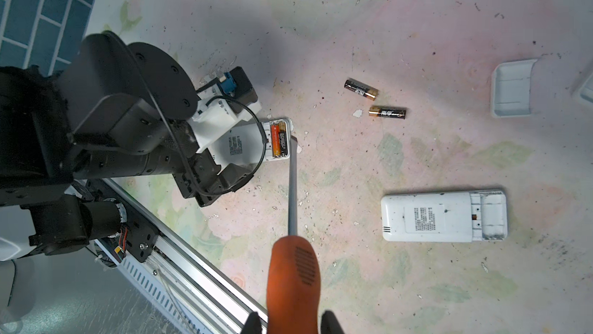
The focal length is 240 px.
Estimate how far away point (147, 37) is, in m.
0.441
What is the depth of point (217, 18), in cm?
39.2
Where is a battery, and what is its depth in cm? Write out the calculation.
Position in the image: (364, 90)
Endpoints: (345, 82), (377, 95)
Apparent size = sqrt((377 - 345)**2 + (95 - 82)**2) = 35 px
Real size ~ 4.3 cm
Depth = focal length * real size / apparent size = 240 * 4.3 / 35 = 29.5 cm
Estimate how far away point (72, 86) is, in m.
0.162
